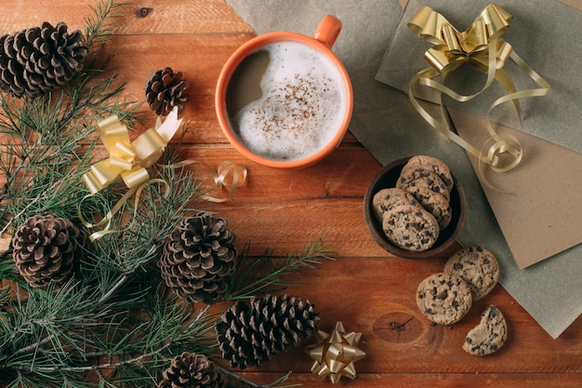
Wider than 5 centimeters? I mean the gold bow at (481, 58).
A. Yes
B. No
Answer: A. Yes
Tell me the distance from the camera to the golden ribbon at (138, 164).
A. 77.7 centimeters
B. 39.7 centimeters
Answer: A. 77.7 centimeters
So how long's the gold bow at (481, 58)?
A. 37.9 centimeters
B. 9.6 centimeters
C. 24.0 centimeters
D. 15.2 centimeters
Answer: D. 15.2 centimeters
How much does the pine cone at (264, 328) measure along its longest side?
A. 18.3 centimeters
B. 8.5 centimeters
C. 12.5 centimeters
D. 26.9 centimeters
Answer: B. 8.5 centimeters
